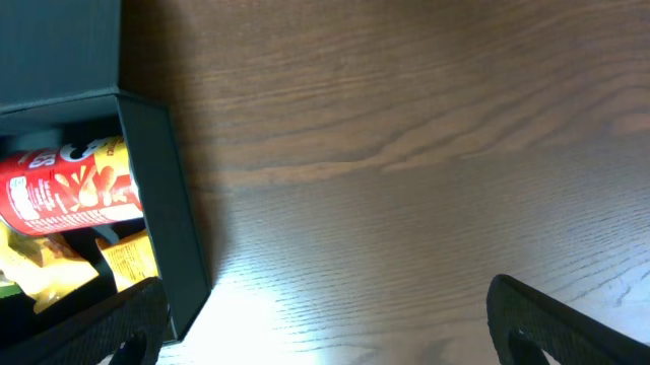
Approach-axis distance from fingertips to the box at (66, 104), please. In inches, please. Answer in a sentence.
The approach depth from the fingertips to the box at (66, 104) is about 5.4 inches.
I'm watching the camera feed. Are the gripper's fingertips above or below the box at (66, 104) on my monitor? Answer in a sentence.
In the frame, the gripper's fingertips are below the box at (66, 104).
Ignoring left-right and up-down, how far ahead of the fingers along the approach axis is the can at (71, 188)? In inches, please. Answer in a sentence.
Along the gripper's pointing direction, the can at (71, 188) lies ahead of the fingertips by 4.5 inches.
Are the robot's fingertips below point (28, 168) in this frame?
Yes.
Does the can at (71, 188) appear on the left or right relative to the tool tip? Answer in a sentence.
Relative to the gripper, the can at (71, 188) is on the left.
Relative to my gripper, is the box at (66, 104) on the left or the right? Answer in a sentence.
Aligning the TCP with the box at (66, 104) requires a shift to the left.
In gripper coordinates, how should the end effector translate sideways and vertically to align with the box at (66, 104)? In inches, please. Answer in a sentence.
Aligning the claw with the box at (66, 104) in gripper coordinates takes 6.5 inches to the left and 1.1 inches up.
